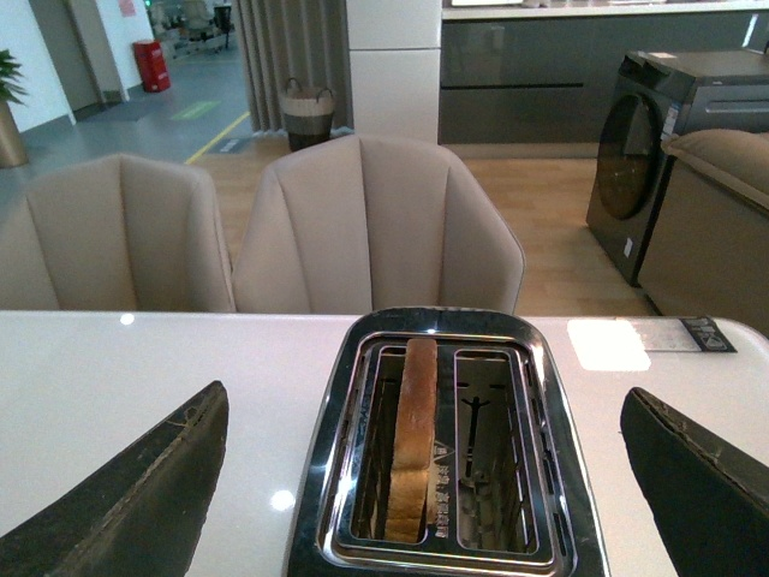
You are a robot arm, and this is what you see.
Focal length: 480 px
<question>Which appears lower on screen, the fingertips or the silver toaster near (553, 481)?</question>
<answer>In the picture, the silver toaster near (553, 481) appears lower than the fingertips.</answer>
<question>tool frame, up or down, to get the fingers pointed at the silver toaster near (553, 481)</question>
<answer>It's down in the gripper's frame.</answer>
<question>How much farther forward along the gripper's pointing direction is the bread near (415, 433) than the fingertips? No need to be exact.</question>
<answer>Still 10 cm.</answer>
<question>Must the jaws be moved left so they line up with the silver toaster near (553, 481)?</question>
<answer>No.</answer>
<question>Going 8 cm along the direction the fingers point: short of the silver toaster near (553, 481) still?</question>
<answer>Yes.</answer>
